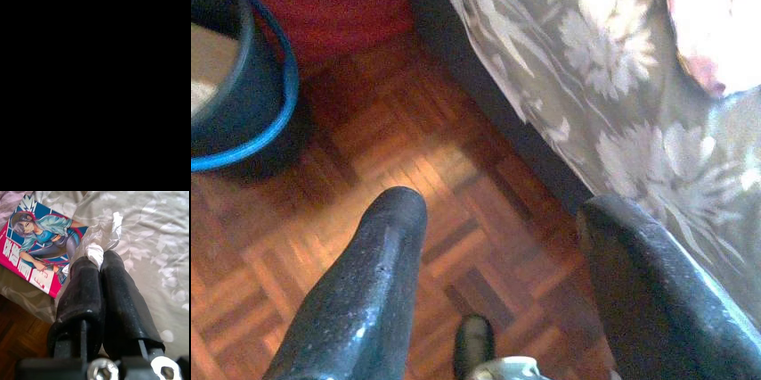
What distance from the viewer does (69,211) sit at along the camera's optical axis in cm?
32.9

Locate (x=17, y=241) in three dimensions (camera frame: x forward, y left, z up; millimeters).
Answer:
(311, 153, 87)

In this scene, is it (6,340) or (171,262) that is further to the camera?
(6,340)

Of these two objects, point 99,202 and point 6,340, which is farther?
point 6,340

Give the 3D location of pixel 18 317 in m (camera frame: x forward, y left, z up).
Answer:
(0.746, 0.359, -0.152)

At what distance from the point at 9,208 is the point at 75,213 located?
0.134 meters

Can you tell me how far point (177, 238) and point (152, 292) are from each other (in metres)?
0.127

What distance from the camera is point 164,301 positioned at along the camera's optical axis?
0.951 ft

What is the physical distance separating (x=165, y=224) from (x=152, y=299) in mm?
158

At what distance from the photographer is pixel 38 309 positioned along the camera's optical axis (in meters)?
0.318

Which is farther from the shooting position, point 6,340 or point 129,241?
point 6,340

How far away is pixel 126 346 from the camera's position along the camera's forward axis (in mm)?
75

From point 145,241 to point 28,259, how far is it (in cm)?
23.5

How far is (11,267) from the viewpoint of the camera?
301mm

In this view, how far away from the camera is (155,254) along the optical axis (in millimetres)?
311

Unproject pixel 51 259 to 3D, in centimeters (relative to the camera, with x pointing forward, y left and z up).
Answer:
(30.0, 8.2, 5.0)

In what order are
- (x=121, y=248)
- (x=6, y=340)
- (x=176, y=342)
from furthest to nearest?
(x=6, y=340)
(x=121, y=248)
(x=176, y=342)

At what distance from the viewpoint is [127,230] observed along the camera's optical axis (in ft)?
1.058

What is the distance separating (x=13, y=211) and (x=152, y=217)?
0.941ft

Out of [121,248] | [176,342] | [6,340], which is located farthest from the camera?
[6,340]

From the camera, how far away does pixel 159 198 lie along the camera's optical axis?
336mm

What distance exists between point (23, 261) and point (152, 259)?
0.825ft

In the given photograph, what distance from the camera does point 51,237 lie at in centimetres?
30.9
